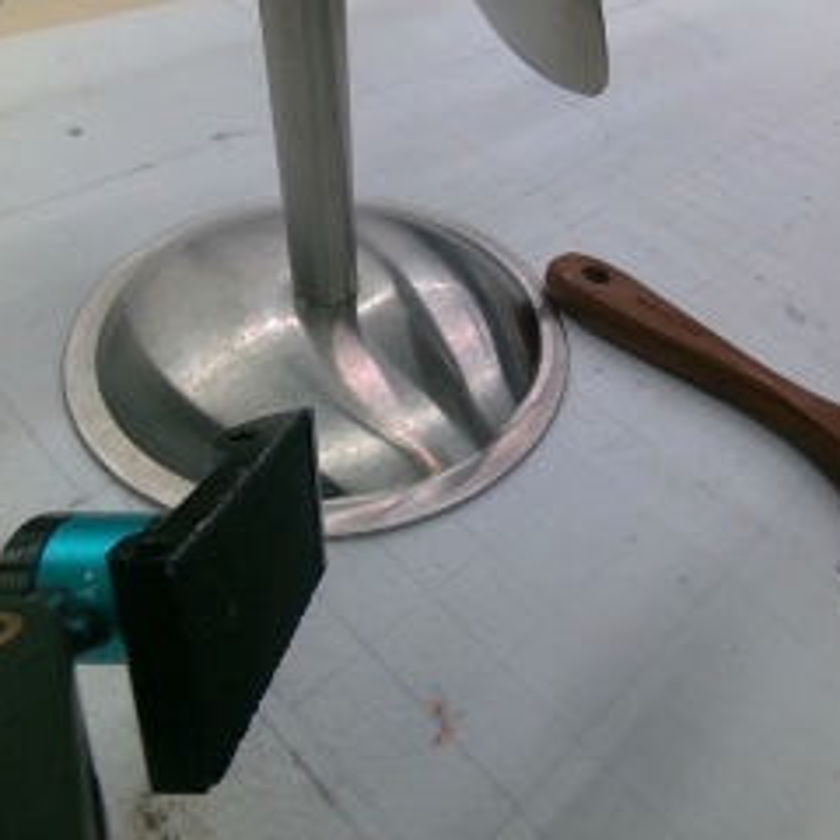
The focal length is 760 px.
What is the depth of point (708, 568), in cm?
19.8
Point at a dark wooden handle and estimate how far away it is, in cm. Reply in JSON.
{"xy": [596, 292], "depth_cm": 24.5}
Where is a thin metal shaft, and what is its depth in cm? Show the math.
Pixel: (302, 82)
Opposite edges: (278, 155), (348, 151)
Size in pixels = sqrt((348 - 278)^2 + (155 - 151)^2) = 70 px
Actual size ≈ 1.7 cm
Distance from the camera = focal length * actual size / size in pixels = 760 * 1.7 / 70 = 18.5 cm
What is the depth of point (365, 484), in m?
0.200
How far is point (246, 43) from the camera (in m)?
0.360
